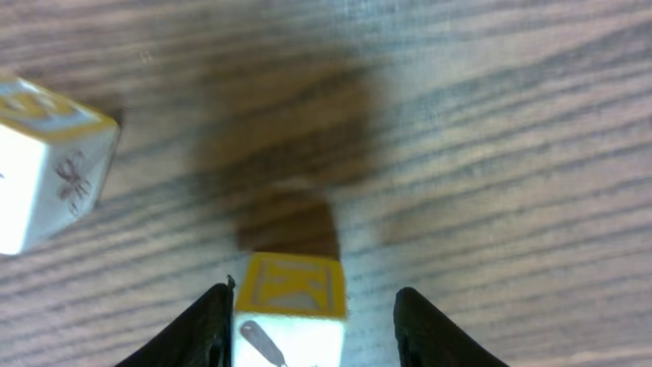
- sideways offset of the bird cube at pixel (290, 305) from fingertips: left by 0.8 cm
- the bird cube at pixel (290, 305) distance to camera: 8.4 cm
